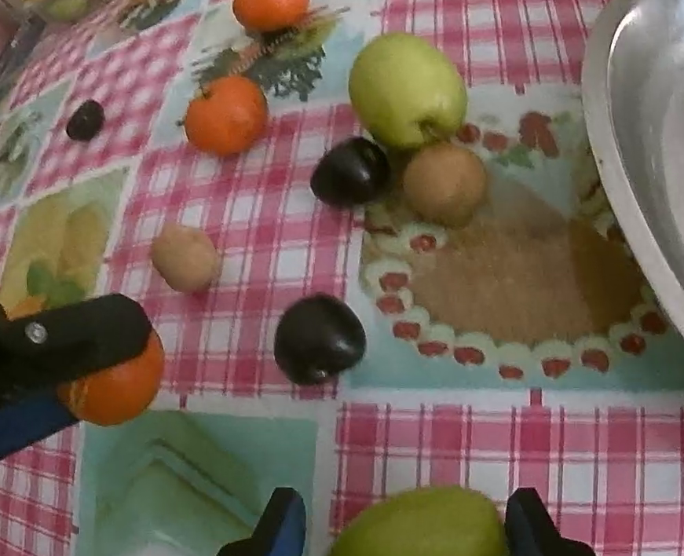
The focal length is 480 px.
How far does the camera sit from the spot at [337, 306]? 14.4 cm.
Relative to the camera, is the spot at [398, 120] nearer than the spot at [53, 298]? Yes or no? Yes.
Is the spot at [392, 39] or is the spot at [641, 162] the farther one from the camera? The spot at [392, 39].
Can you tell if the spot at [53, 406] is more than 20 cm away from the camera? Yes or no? No.
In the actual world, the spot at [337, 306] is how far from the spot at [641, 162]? 10.9 cm.
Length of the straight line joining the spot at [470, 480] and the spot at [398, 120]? 11.4 cm.
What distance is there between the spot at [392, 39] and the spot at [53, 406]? 16.4 cm.
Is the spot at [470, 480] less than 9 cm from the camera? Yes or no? No.
